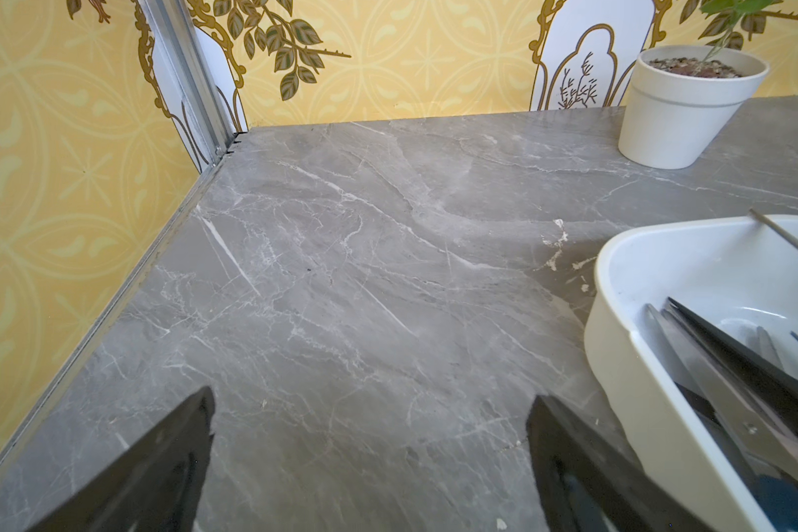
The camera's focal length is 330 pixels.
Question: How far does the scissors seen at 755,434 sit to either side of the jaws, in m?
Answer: For the scissors seen at 755,434: 0.175 metres right.

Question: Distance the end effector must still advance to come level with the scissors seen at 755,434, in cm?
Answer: Something like 3.1 centimetres.

